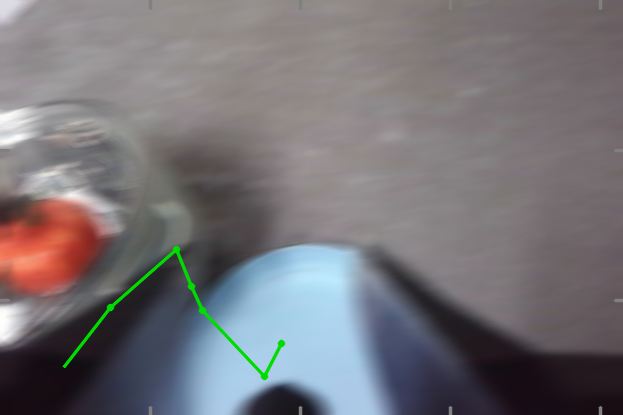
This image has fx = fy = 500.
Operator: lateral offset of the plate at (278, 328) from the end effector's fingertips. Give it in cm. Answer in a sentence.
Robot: I'd say 0.3 cm to the right.
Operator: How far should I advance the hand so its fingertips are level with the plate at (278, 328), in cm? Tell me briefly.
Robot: Around 20.7 cm to go.
